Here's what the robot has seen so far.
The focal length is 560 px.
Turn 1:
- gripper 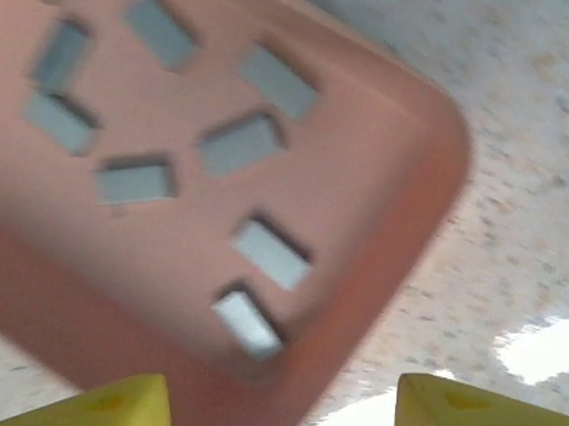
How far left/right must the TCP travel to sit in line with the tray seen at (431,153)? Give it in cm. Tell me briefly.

Probably 4.8 centimeters right.

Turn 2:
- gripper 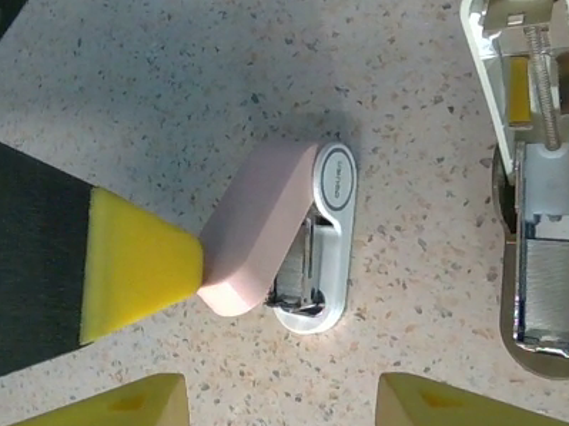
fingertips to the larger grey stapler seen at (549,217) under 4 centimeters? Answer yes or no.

no

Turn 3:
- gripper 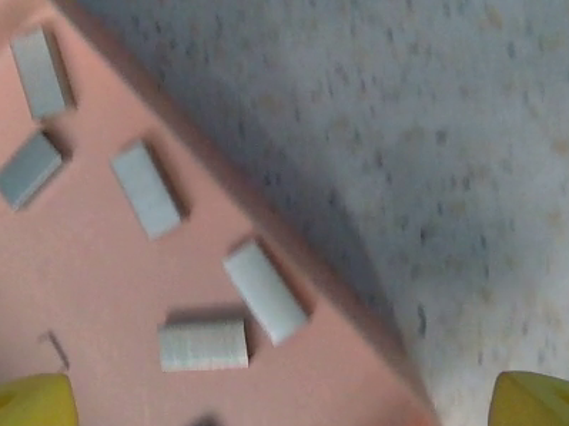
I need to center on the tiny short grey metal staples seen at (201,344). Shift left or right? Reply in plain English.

Left for the tiny short grey metal staples seen at (201,344).

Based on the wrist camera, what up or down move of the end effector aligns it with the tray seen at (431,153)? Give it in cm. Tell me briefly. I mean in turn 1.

Roughly 0.6 centimeters up.

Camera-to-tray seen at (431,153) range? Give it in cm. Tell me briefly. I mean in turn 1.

17.6 centimeters or so.

